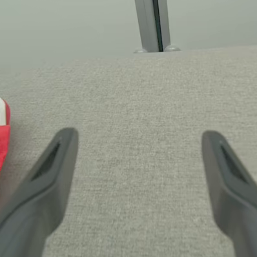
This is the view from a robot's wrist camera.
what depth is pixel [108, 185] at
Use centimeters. 21.2 cm
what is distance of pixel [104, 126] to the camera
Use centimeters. 26.5 cm
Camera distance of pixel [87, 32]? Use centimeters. 68.1 cm
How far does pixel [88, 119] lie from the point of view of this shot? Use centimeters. 27.5 cm
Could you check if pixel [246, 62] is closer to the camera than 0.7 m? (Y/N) Y
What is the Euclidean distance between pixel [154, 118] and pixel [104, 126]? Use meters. 0.043 m
